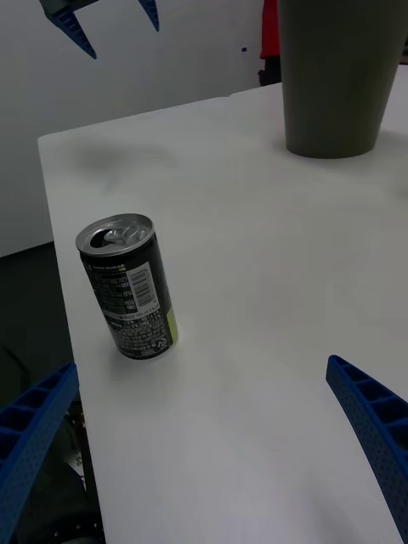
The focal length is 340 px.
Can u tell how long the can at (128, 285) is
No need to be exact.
11 cm
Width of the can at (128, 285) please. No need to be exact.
5 cm
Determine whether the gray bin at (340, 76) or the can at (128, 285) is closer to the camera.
The can
